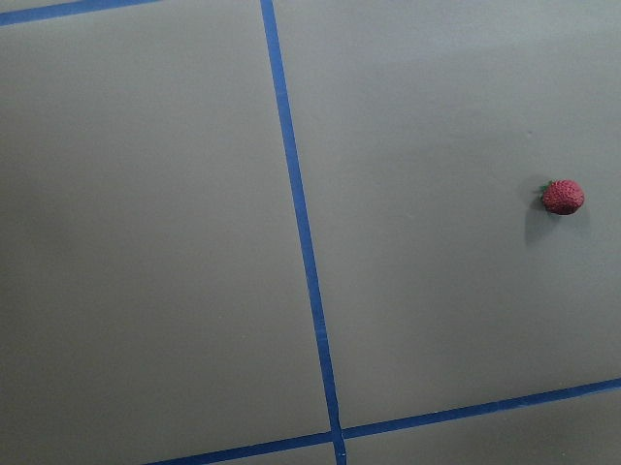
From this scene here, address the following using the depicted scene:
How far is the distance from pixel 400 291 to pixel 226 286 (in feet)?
0.495

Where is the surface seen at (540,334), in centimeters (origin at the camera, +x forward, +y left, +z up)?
(40.3, -20.6, -8.9)

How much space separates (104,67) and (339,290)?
10.61 inches

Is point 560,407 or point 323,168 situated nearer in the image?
point 323,168

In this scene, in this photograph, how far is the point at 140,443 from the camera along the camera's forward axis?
1.293 ft

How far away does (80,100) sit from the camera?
1.216 feet

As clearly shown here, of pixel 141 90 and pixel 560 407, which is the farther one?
pixel 560 407

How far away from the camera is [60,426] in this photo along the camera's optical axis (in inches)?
15.34

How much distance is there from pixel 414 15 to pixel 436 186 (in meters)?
0.145

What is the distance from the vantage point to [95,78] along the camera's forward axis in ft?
1.214

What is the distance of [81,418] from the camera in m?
0.390

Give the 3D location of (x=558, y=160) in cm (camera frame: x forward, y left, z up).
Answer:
(39.3, -21.6, 6.5)

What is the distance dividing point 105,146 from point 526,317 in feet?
1.285

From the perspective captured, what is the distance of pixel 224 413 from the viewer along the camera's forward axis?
39.6 centimetres

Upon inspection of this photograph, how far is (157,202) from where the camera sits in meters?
0.380

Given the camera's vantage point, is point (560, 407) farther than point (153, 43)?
Yes

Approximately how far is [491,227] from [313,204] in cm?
15.6

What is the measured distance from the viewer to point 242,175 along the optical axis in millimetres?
381

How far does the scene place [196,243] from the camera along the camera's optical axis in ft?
1.259

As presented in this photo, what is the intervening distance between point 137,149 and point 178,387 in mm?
207

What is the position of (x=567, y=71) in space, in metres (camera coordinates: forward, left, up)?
(0.387, -0.220, 0.141)
